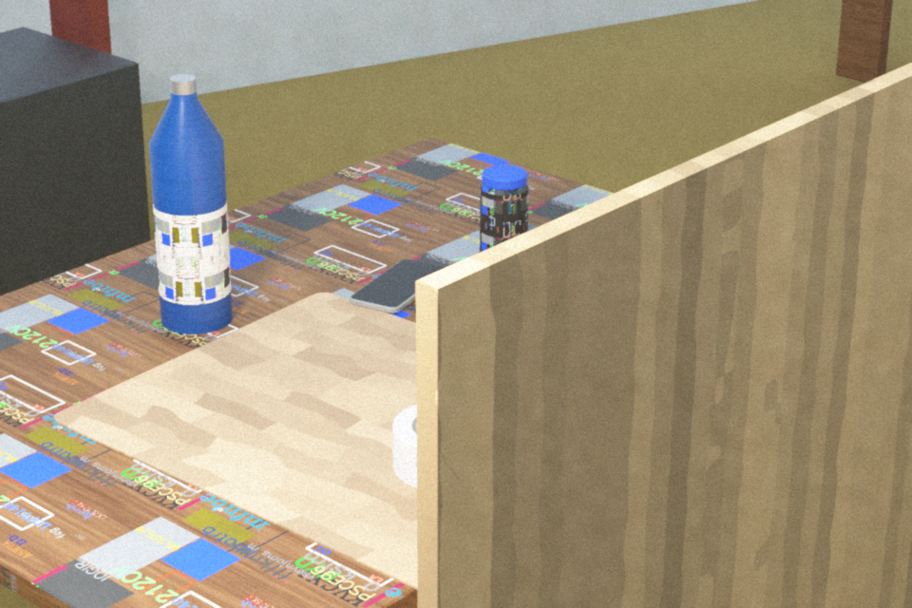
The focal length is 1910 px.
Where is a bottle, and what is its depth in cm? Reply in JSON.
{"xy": [190, 215], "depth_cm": 225.6}
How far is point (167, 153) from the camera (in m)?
2.227
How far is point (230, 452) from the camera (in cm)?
204.8
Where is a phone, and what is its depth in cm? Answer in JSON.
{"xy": [393, 287], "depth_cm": 242.5}
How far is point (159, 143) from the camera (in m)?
2.235
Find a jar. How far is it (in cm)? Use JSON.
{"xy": [503, 205], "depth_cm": 247.5}
